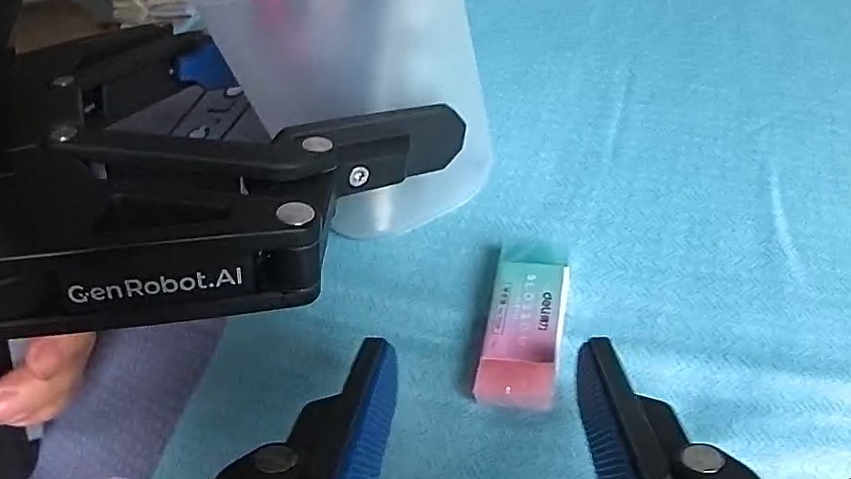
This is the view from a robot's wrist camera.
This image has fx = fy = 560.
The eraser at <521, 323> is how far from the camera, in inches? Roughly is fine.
Somewhere near 6 in.
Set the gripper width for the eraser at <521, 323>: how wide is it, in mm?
Close to 20 mm.
